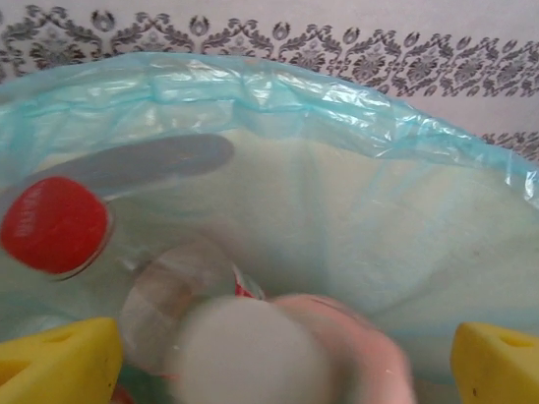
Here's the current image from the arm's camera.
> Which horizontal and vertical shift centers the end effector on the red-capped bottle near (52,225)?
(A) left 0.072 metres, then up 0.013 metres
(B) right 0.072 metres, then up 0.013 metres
(A) left 0.072 metres, then up 0.013 metres
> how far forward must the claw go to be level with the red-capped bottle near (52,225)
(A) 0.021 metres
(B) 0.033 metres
(B) 0.033 metres
